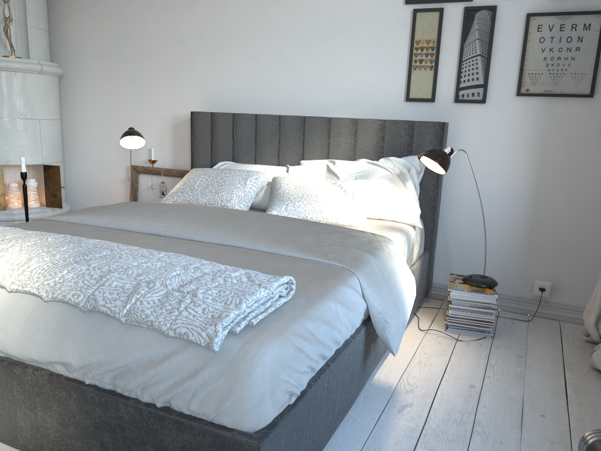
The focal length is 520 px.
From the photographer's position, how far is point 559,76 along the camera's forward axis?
270 centimetres

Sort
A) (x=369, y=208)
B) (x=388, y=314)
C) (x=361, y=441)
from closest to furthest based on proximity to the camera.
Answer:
(x=361, y=441)
(x=388, y=314)
(x=369, y=208)

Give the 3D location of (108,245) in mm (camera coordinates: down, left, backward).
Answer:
(35, 623, -1691)

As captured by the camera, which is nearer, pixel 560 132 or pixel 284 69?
pixel 560 132

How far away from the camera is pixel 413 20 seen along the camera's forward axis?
293cm

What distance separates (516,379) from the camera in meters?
2.20

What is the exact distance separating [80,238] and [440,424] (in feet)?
4.65

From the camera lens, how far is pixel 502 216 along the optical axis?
9.69 feet

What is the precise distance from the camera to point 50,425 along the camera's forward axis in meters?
1.48

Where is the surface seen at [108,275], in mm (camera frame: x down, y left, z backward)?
(112, 531, -1438)

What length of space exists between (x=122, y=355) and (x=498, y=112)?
2.40m

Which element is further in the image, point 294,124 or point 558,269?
point 294,124

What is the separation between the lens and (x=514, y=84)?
2.80 m

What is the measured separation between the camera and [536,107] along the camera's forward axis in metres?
2.78

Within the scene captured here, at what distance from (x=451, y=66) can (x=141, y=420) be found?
2.47 metres

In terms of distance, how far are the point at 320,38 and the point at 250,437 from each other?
2.61 meters

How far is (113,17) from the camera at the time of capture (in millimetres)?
3797

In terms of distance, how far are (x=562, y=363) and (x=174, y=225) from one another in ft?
6.02

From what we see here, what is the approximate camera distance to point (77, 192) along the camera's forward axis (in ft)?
14.0

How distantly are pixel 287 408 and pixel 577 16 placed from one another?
2.46 meters

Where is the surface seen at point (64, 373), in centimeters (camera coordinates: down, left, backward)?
(38, 65, -144)

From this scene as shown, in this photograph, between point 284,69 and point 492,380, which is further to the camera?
point 284,69

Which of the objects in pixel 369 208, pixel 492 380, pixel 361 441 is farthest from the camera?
pixel 369 208
